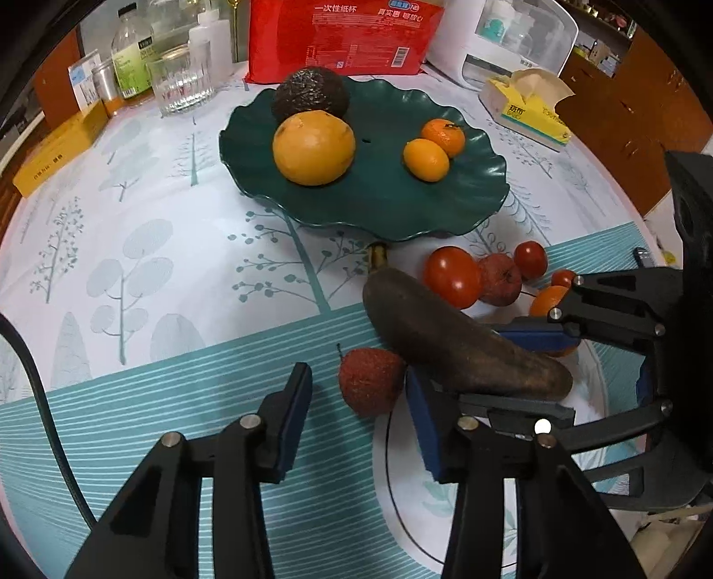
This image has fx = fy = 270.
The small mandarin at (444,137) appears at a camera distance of 0.189 m.
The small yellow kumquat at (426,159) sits 0.174 m from the camera.
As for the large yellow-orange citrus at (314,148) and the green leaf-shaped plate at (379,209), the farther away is the green leaf-shaped plate.
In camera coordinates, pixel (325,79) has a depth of 0.161 m.
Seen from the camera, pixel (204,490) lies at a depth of 0.098 m.
